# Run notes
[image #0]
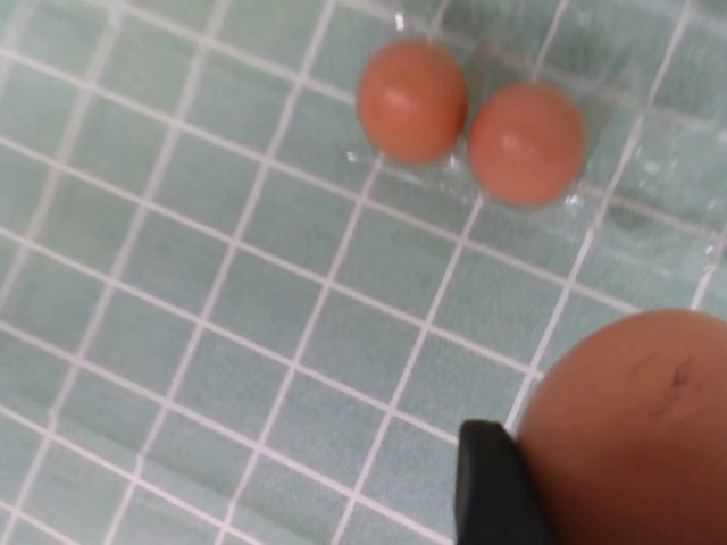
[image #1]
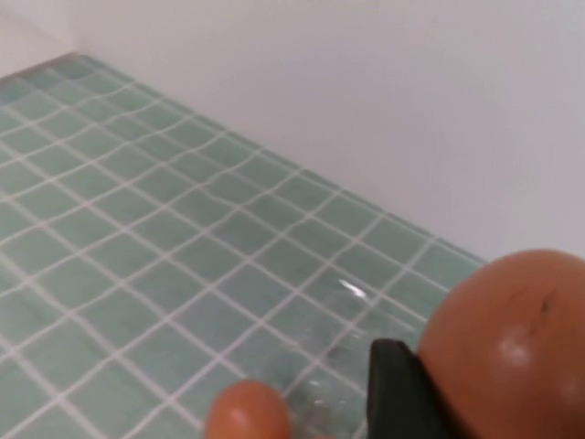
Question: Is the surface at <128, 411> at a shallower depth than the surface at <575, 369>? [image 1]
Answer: no

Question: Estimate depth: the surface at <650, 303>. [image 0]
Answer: 28.4 centimeters

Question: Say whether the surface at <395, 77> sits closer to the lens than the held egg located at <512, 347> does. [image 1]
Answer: no

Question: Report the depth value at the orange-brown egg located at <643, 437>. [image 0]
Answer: 9.5 centimeters

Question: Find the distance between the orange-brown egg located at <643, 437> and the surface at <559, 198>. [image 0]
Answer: 21.0 centimeters

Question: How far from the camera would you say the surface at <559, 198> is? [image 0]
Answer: 29.2 centimeters

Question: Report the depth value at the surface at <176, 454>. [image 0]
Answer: 31.5 centimeters

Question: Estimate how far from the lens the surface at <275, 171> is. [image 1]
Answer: 50.4 centimeters

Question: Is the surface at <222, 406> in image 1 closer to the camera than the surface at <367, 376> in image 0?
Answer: yes

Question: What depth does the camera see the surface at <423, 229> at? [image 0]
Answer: 30.1 centimeters

